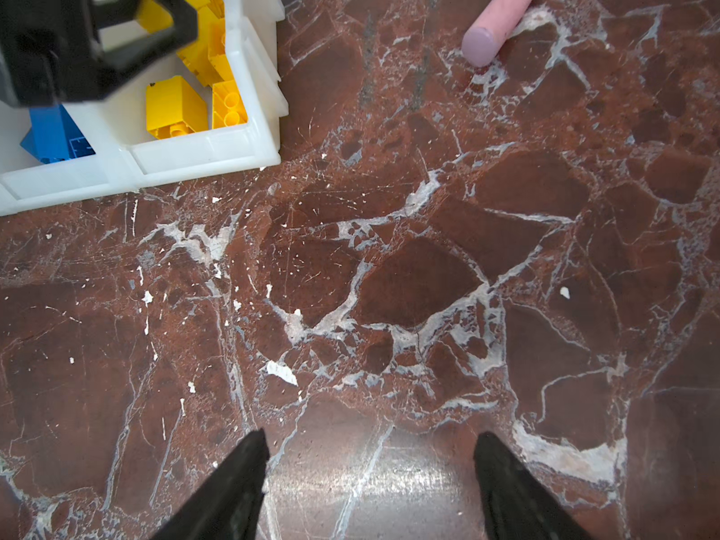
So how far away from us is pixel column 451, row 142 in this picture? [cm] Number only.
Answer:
23
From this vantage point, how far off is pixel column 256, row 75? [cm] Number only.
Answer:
20
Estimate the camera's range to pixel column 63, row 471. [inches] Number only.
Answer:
10
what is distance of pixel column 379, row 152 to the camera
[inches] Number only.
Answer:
9
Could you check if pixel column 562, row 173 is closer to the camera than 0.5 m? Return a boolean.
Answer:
true
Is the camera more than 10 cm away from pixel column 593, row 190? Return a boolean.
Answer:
true
